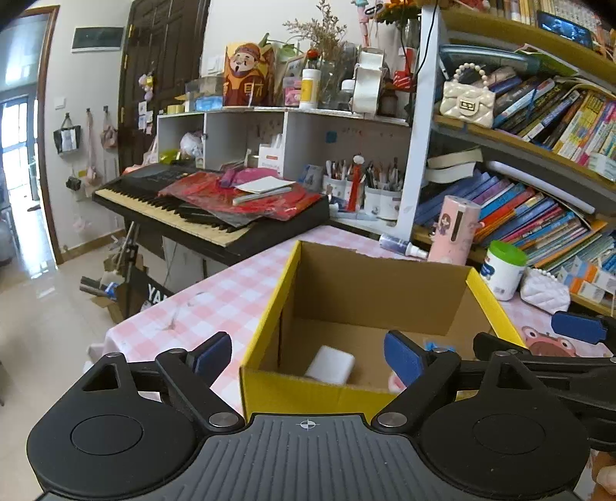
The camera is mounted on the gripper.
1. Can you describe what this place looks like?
It's a cluttered room with a desk under a pink and white checked cloth, and shelves packed with books and small items. An electronic keyboard with things piled on top stands to the left, near a dark door. In front, black gripper jaws with blue tips reach toward an open cardboard box with yellow sides.
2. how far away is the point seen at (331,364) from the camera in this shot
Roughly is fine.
about 12 inches
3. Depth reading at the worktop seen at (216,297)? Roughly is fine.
about 17 inches
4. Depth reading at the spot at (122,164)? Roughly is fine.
about 77 inches
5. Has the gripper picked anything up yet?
No, there's nothing visible between its blue-tipped jaws.
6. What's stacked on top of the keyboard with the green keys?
The keyboard's keys are black and white; a red plastic-looking sheet and other items lie on it.
